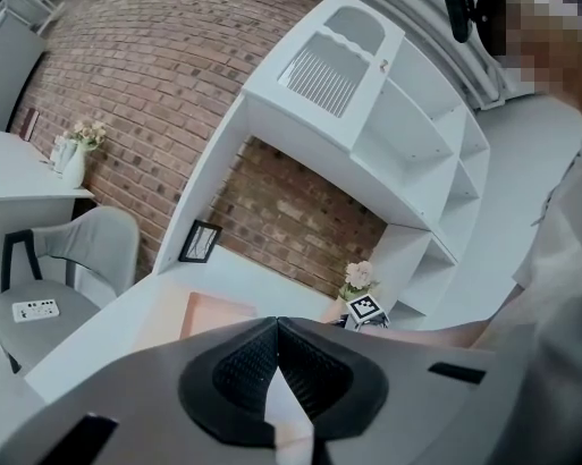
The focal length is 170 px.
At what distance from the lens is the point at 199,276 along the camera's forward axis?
49.4cm

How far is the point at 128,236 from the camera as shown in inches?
18.42

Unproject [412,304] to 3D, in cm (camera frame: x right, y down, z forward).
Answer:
(47.9, 27.9, 57.4)

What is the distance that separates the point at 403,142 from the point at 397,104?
0.198m

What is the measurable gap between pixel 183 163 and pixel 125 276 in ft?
1.580

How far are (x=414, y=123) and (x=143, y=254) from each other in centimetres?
123.6

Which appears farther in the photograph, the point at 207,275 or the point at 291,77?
the point at 207,275

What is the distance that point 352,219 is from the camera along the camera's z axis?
0.779m

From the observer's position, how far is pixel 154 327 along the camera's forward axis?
0.629 ft

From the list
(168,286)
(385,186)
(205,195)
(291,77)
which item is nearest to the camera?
(168,286)

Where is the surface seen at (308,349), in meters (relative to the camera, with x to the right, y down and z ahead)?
(0.009, 0.059, 0.076)

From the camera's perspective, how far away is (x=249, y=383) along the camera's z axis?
0.231ft

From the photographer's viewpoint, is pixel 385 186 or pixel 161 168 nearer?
pixel 385 186

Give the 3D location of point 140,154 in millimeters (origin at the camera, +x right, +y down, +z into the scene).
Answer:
(-646, -343, 543)

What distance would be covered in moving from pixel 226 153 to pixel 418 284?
962 millimetres

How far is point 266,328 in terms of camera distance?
0.090 meters

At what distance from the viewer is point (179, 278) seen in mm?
421

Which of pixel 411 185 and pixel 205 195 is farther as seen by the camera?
pixel 411 185

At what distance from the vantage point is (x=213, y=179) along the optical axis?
47.6 cm

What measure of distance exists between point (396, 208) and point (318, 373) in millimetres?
585

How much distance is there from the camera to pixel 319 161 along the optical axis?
1.736 ft

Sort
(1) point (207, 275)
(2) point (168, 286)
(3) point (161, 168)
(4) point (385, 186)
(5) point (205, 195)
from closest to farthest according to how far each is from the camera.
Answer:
(2) point (168, 286), (4) point (385, 186), (5) point (205, 195), (1) point (207, 275), (3) point (161, 168)

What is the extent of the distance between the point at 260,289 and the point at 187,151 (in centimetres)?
64.2
